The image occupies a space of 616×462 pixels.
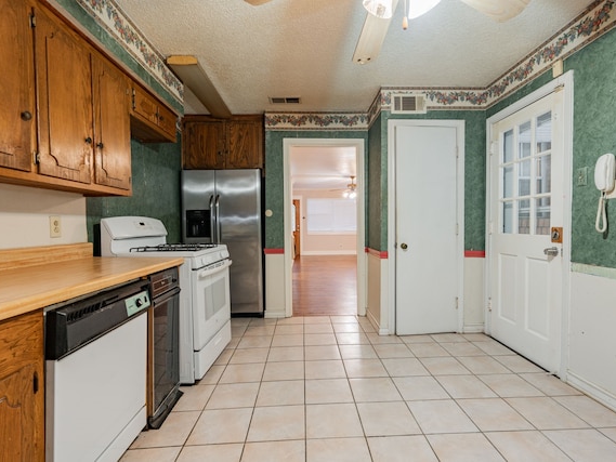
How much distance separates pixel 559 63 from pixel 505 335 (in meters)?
2.18

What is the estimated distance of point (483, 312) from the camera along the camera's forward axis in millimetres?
3068

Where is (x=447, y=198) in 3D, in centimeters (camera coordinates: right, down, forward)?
(136, -32, 304)

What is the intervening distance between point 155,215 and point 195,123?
1324 mm

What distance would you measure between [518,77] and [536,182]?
2.98 feet

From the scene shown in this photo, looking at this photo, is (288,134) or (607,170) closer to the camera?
(607,170)

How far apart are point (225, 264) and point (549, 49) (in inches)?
115

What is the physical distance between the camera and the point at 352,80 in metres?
2.85

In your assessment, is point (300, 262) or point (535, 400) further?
point (300, 262)

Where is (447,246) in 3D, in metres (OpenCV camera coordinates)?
(1.37, 0.15, 3.05)

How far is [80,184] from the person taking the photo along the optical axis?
164cm

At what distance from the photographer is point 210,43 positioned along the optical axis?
2.28m

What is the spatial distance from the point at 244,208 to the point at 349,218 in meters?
7.29

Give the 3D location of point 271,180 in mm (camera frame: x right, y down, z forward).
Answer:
(-424, -594, 3710)

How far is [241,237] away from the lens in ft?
11.9

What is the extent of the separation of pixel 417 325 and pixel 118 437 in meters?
2.52

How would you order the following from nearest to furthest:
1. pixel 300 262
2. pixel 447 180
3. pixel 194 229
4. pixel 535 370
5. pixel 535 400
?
pixel 535 400
pixel 535 370
pixel 447 180
pixel 194 229
pixel 300 262

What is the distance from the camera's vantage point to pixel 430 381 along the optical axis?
2.15 meters

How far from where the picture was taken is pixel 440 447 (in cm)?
152

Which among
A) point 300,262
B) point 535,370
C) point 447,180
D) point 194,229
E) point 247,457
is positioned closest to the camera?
point 247,457

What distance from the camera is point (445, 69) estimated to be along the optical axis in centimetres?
266

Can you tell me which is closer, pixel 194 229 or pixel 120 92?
pixel 120 92

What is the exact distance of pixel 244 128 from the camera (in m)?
3.75
